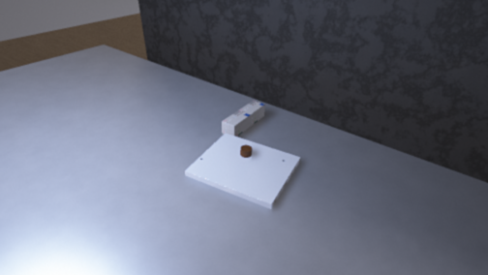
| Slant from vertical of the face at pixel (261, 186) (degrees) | 90° |
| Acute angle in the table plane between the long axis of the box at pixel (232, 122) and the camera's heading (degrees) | 33° |
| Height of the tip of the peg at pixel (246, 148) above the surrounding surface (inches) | 0.7 in |
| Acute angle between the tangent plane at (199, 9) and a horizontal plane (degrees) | 90° |
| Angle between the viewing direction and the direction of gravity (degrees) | 56° |
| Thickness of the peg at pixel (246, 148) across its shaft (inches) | 1.0 in |
